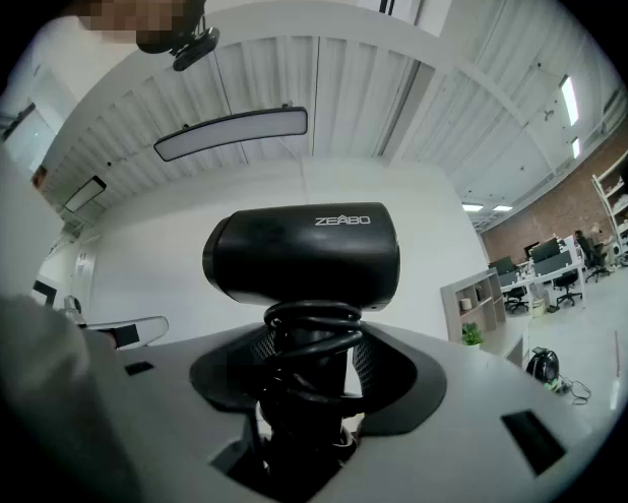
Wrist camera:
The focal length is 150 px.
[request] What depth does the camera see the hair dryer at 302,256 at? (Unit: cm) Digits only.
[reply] 8.3
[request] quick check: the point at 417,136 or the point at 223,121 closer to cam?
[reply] point at 223,121
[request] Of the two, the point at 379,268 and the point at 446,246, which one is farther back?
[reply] point at 446,246
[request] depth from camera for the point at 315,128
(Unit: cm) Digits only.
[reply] 119.0
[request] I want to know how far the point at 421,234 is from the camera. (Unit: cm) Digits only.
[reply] 122.7
